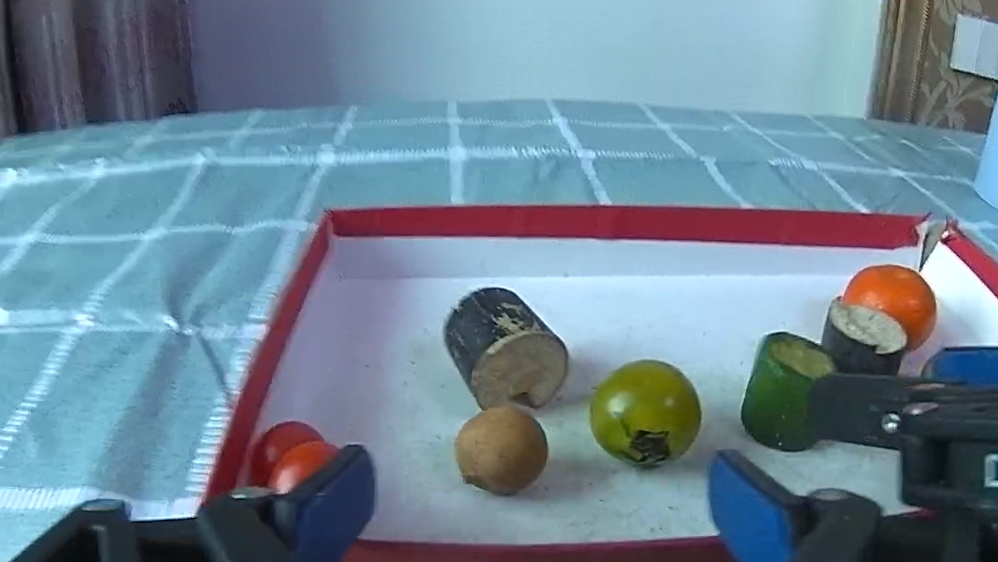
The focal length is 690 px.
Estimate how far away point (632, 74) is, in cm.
109.2
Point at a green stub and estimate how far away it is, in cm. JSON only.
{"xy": [783, 387], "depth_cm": 21.4}
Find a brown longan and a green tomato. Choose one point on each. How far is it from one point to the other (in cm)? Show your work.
Brown longan: at (501, 450), depth ≈ 18.9 cm
Green tomato: at (643, 412), depth ≈ 20.0 cm
Offset in the image plane ≈ 4.2 cm
Depth offset = 20.0 - 18.9 = 1.1 cm
Total distance = √(offset in the image plane² + depth offset²) = √(4.2² + 1.1²) = 4.3 cm
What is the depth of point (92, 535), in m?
0.08
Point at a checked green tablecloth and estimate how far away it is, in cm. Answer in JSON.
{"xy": [54, 299], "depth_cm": 27.6}
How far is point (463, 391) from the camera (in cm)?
24.3
